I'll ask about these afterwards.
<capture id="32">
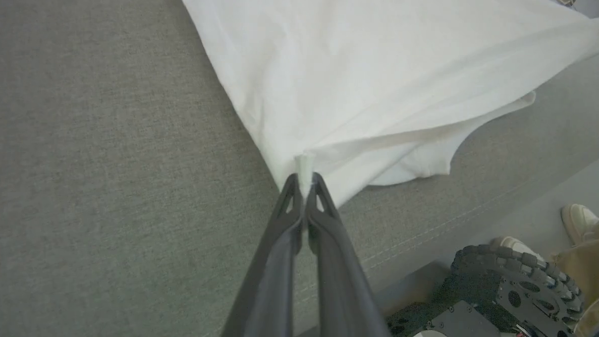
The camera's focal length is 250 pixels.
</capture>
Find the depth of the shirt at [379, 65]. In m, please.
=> 0.201 meters
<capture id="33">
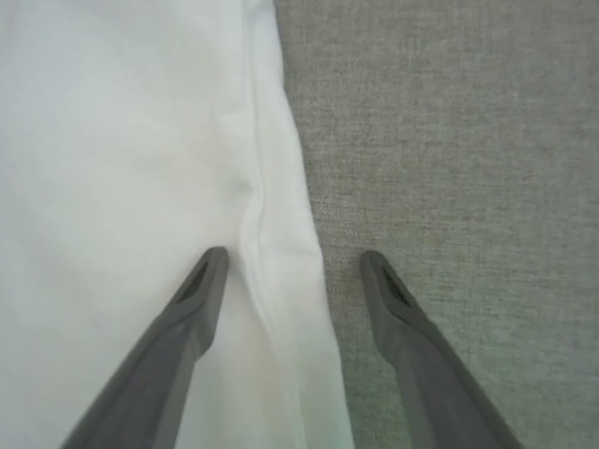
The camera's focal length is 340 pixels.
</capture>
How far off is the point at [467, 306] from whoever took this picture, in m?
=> 0.097 meters
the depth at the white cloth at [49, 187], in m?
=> 0.126 meters
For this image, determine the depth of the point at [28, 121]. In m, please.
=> 0.122 meters
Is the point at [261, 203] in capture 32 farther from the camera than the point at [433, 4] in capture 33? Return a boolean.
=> true
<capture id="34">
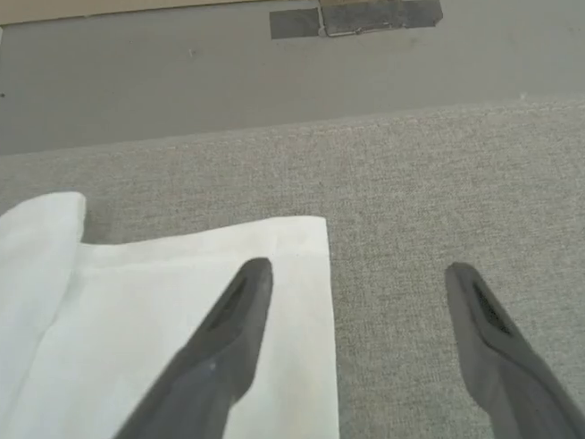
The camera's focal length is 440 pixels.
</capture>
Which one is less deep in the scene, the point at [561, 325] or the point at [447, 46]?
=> the point at [561, 325]
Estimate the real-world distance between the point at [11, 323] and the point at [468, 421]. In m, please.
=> 0.150 meters
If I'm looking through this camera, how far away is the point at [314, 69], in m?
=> 0.615 meters
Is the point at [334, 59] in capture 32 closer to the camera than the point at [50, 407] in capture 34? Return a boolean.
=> false
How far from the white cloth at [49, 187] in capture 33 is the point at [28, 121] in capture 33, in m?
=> 0.026 meters
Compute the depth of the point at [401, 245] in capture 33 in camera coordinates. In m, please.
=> 0.100 meters
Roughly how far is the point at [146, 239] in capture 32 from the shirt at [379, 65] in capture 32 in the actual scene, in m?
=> 0.204 meters
